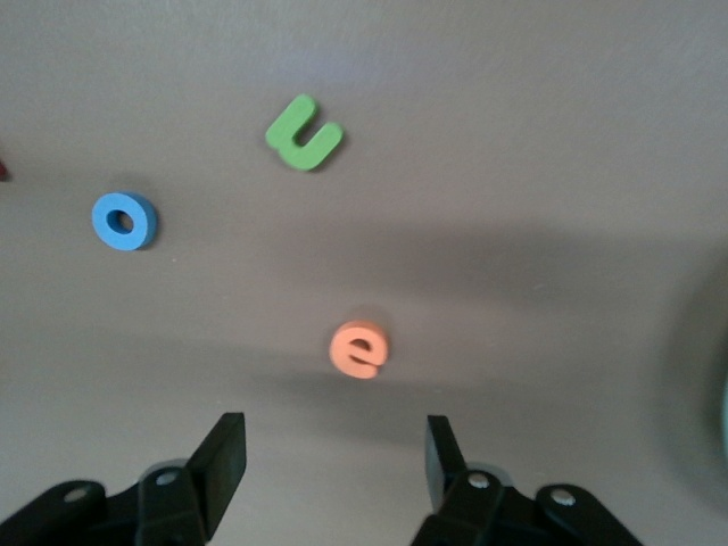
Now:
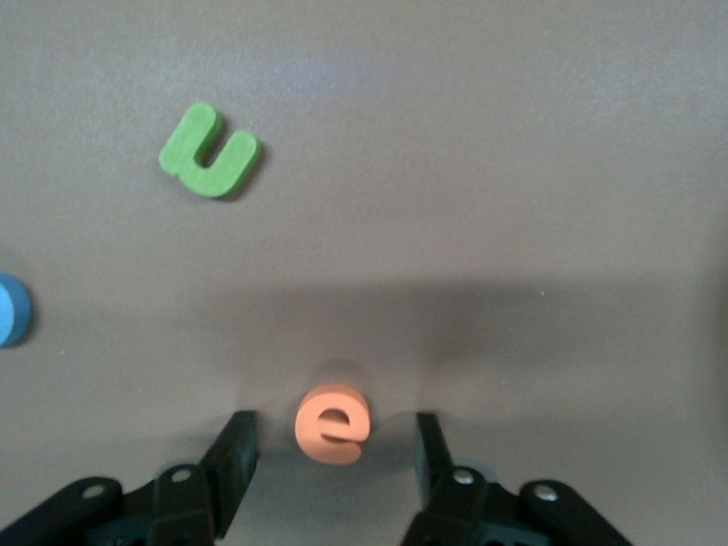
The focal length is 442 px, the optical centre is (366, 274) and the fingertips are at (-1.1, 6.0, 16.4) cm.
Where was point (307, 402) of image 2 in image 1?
[342, 331]
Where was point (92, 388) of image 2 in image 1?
[191, 290]
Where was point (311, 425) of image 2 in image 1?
[343, 347]
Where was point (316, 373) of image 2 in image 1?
[352, 310]
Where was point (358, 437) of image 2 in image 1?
[377, 362]
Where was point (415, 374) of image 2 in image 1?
[430, 317]
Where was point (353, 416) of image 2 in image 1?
[375, 347]
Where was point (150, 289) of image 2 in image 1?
[243, 227]
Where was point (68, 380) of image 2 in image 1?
[176, 281]
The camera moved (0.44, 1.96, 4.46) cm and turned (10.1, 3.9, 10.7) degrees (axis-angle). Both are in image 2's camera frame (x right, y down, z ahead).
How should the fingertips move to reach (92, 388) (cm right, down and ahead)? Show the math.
Same point in image 1: (191, 290)
Lens distortion: small
Corrected for the turn = (191, 290) rotated by (-10.1, -3.9, -10.7) degrees = (163, 408)
Disparity in x = 163 - 92 = 71 px
Pixels from centre = 163 - 366 = -203 px
Depth = (focal length · move right - pixels from centre · move ahead) / disparity = (442 · 0.44 - (-203) · 4.46) / 71 = (194.48 - (-905.38)) / 71 = 1099.86 / 71 = 15.5 cm
Right of the camera = (x - centre x) · depth / focal length = (92 - 366) · 15.5 / 442 = -9.6 cm
Down from the camera = (y - centre y) · depth / focal length = (388 - 274) · 15.5 / 442 = 4.0 cm
Offset = (right, down, depth) - fingertips = (-9.6, 4.0, 15.5) - (-1.1, 6.0, 16.4) = (-8.5, -2.0, -0.9) cm
Between the fingers? no
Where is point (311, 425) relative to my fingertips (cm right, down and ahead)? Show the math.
Same point in image 1: (343, 347)
Lens distortion: small
Corrected for the turn = (343, 347) rotated by (-10.1, -3.9, -10.7) degrees = (333, 437)
Disparity in x = 333 - 311 = 22 px
Pixels from centre = 333 - 366 = -33 px
Depth = (focal length · move right - pixels from centre · move ahead) / disparity = (442 · 0.44 - (-33) · 4.46) / 22 = (194.48 - (-147.18)) / 22 = 341.66 / 22 = 15.5 cm
Right of the camera = (x - centre x) · depth / focal length = (311 - 366) · 15.5 / 442 = -1.9 cm
Down from the camera = (y - centre y) · depth / focal length = (425 - 274) · 15.5 / 442 = 5.3 cm
Offset = (right, down, depth) - fingertips = (-1.9, 5.3, 15.5) - (-1.1, 6.0, 16.4) = (-0.8, -0.7, -0.9) cm
Between the fingers? yes
